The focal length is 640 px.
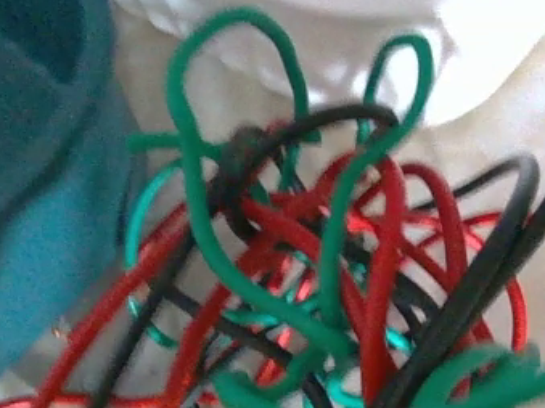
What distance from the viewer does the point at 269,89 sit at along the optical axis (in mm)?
208

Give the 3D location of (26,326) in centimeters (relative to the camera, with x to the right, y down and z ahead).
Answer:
(-6.3, 3.2, 16.4)

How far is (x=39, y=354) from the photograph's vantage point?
0.177 meters

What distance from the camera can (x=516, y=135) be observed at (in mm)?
186

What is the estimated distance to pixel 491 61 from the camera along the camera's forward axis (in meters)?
0.169

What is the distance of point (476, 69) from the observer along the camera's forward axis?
0.171 metres

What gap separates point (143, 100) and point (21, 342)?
0.289 ft

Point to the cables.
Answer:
(340, 317)

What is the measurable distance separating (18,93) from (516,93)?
0.162m

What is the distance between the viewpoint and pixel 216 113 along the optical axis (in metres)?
0.206

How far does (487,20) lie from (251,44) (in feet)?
0.256

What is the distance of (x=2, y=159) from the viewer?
20.7 cm

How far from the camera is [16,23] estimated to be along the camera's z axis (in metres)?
0.218

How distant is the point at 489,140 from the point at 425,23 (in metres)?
0.053

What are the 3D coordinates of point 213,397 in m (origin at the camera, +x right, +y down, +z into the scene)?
(-0.015, 0.049, 0.158)
